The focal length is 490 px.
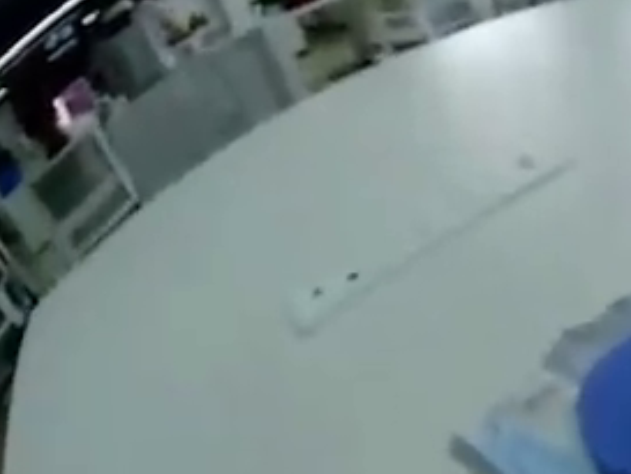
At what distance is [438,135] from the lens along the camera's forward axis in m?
0.57

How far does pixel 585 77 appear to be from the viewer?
22.57 inches

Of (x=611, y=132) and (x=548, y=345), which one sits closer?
(x=548, y=345)

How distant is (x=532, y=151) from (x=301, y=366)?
1.011 ft

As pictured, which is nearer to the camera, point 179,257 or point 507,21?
point 179,257

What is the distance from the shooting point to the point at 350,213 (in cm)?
50.3

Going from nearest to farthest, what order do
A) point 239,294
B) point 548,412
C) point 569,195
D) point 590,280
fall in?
point 548,412 → point 590,280 → point 569,195 → point 239,294

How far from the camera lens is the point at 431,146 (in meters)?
0.55

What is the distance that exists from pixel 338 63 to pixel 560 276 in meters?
3.91

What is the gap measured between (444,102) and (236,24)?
5027 millimetres

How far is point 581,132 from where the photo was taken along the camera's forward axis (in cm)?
45.6

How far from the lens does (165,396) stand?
42.4 cm

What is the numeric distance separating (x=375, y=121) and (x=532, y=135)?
10.00 inches

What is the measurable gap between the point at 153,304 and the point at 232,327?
173mm

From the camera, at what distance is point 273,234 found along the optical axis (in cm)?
54.6

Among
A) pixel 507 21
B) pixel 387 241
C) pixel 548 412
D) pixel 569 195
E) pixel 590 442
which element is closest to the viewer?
pixel 590 442

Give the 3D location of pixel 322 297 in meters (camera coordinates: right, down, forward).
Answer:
(0.006, 0.050, 0.415)

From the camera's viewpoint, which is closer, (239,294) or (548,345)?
(548,345)

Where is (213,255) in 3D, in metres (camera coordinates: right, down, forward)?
(-0.122, 0.016, 0.580)

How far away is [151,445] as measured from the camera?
15.19 inches

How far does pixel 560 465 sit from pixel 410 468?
89mm

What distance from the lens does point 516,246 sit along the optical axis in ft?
1.17

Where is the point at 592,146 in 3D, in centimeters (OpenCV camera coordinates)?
(26.1, -10.1, 42.7)
